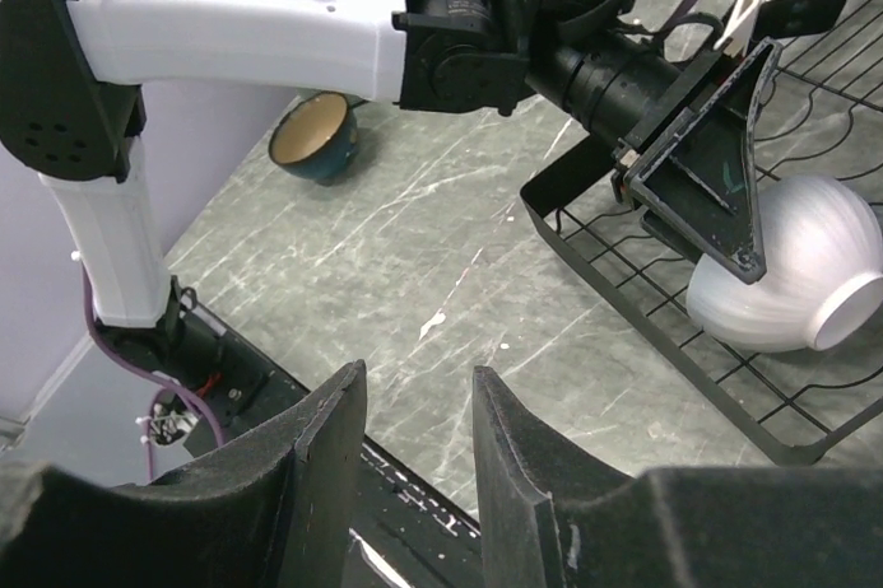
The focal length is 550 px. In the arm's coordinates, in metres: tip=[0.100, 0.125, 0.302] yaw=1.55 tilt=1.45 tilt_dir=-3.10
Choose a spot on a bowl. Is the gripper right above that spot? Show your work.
Bowl: at (793, 274)
Where the gripper would land: (635, 540)
Offset right in the picture: about 0.126 m
Offset up in the picture: about 0.112 m
Picture right, in the arm's axes = (cos(yaw), sin(yaw)) = (cos(1.55), sin(1.55)) = (0.021, 1.000)
Picture up, in the arm's axes = (-sin(yaw), cos(yaw)) = (-1.000, 0.021)
Move = offset right * picture right + offset up * picture up = 0.126 * (0.021, 1.000) + 0.112 * (-1.000, 0.021) = (-0.109, 0.128) m
Target = tip + move = (0.100, 0.125) + (-0.109, 0.128) = (-0.009, 0.253) m
Distance to move = sqrt((-0.109)^2 + 0.128^2) = 0.168 m
Lined up (within 0.02 m)? 0.168 >= 0.02, so no
